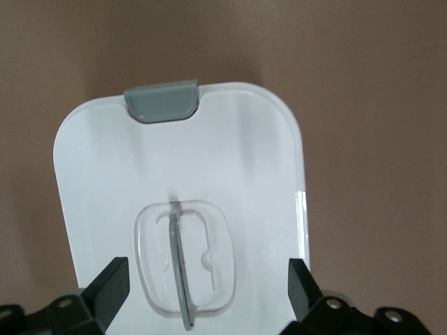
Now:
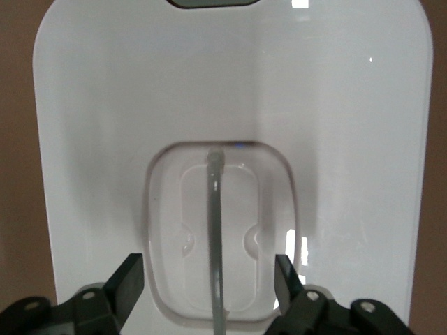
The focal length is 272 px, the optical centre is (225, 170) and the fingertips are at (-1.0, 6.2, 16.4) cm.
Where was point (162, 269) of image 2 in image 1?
[151, 282]
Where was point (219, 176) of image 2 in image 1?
[179, 220]
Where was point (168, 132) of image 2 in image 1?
[145, 198]
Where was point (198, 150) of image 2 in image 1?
[165, 207]
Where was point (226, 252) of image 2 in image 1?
[190, 268]
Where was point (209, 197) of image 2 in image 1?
[174, 235]
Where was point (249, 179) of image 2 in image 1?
[199, 222]
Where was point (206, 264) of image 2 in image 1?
[174, 276]
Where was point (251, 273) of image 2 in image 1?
[208, 280]
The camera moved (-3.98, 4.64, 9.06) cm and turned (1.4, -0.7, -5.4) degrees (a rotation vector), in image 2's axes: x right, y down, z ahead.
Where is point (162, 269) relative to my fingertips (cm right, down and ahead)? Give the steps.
Same point in image 1: (151, 282)
Lens distortion: small
With the camera's turn undone = (151, 282) rotated by (-1.4, 0.7, 5.4) degrees = (143, 282)
Parallax in x = 143 - 162 = -19 px
Pixels from centre = 143 - 225 = -82 px
Depth = (focal length * move right - pixels from centre * move ahead) / parallax = (272 * (-3.98) - (-82) * 9.06) / (-19) = (-1082.56 - (-742.92)) / (-19) = -339.64 / (-19) = 17.9 cm
Right of the camera = (x - centre x) * depth / focal length = (162 - 225) * 17.9 / 272 = -4.1 cm
Down from the camera = (y - centre y) * depth / focal length = (269 - 170) * 17.9 / 272 = 6.5 cm
Offset = (right, down, depth) - fingertips = (-4.1, 6.5, 17.9) - (-1.0, 6.2, 16.4) = (-3.1, 0.3, 1.5) cm
Would the fingertips close on that exact spot? maybe
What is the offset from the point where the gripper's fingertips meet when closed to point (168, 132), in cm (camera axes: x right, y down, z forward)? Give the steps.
Same point in image 1: (145, 198)
Lens distortion: small
With the camera's turn undone = (145, 198) rotated by (-1.4, 0.7, 5.4) degrees = (146, 197)
Parallax in y = 197 - 132 = 65 px
Pixels from centre = 197 - 170 = 27 px
Depth = (focal length * move down - pixels from centre * move ahead) / parallax = (272 * 4.64 - 27 * 9.06) / 65 = (1262.08 - 244.62) / 65 = 1017.46 / 65 = 15.7 cm
Right of the camera = (x - centre x) * depth / focal length = (168 - 225) * 15.7 / 272 = -3.3 cm
Down from the camera = (y - centre y) * depth / focal length = (132 - 170) * 15.7 / 272 = -2.2 cm
Offset = (right, down, depth) - fingertips = (-3.3, -2.2, 15.7) - (-1.0, 6.2, 16.4) = (-2.3, -8.4, -0.7) cm
Would the fingertips close on that exact spot? no
